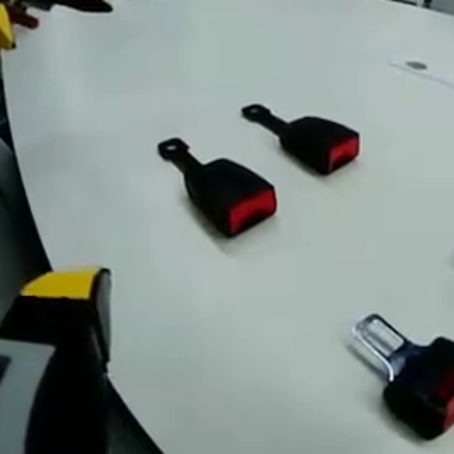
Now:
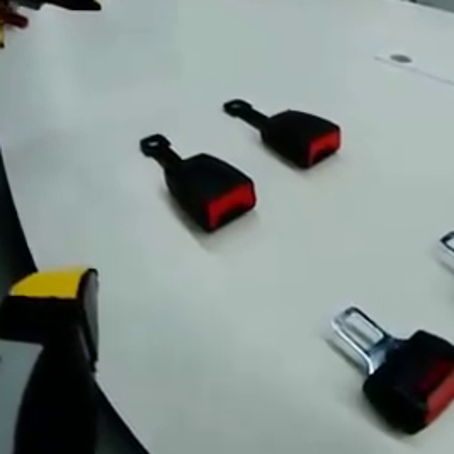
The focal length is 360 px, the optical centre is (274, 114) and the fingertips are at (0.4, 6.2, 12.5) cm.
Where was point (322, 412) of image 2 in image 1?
[339, 418]
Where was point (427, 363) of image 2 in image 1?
[447, 368]
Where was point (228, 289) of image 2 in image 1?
[249, 295]
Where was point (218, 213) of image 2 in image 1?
[239, 219]
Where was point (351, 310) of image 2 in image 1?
[372, 317]
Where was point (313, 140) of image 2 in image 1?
[333, 146]
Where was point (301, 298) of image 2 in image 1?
[320, 305]
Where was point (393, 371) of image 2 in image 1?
[413, 377]
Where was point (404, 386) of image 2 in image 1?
[424, 391]
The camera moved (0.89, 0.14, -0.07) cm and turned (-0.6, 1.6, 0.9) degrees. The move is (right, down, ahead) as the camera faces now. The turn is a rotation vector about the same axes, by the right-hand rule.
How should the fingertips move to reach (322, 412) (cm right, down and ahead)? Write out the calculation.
Same point in image 1: (339, 418)
Lens distortion: too large to triangulate
Depth by eye ≈ 13.9 cm
Right of the camera ≈ 2.5 cm
Down from the camera ≈ 15.7 cm
From the fingertips = (right, down, depth) − fingertips = (2.5, 15.7, 13.9) − (0.4, 6.2, 12.5) = (2.1, 9.5, 1.4) cm
Between the fingers? no
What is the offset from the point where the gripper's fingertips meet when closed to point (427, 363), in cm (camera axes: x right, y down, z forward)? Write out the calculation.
Same point in image 1: (447, 368)
Lens distortion: too large to triangulate
Depth by eye ≈ 13.6 cm
Right of the camera ≈ 7.6 cm
Down from the camera ≈ 12.5 cm
From the fingertips = (right, down, depth) − fingertips = (7.6, 12.5, 13.6) − (0.4, 6.2, 12.5) = (7.2, 6.3, 1.1) cm
Between the fingers? no
